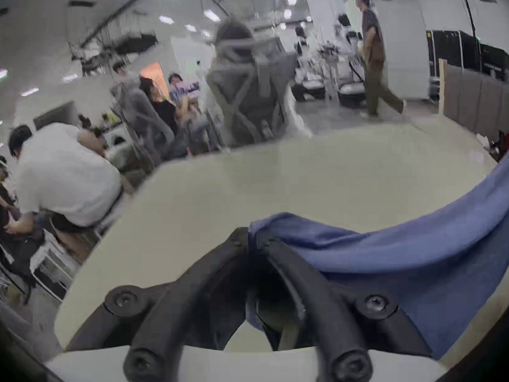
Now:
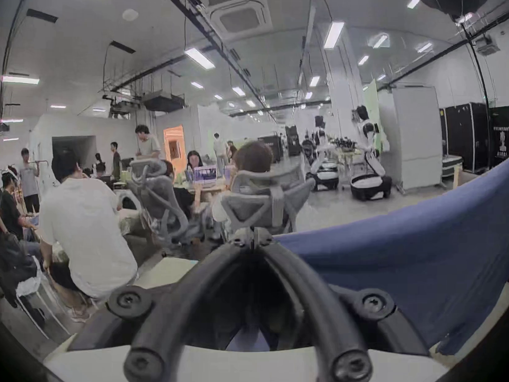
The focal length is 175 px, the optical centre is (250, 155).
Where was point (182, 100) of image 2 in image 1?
[153, 37]
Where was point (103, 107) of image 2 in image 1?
[75, 72]
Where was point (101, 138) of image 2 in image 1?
[80, 100]
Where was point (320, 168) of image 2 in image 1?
[305, 78]
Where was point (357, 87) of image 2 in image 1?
[338, 2]
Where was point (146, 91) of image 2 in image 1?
[114, 38]
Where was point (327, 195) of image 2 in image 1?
[315, 104]
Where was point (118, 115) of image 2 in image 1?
[91, 72]
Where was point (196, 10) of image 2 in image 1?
out of view
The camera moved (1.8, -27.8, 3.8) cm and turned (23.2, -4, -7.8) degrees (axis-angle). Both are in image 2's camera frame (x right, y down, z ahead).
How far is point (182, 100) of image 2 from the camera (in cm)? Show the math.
Match in image 1: (153, 37)
Lens distortion: too large to triangulate
Depth by eye: about 664.8 cm
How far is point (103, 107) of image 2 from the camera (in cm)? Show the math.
Match in image 1: (75, 72)
Lens distortion: too large to triangulate
Depth by eye: about 506.2 cm
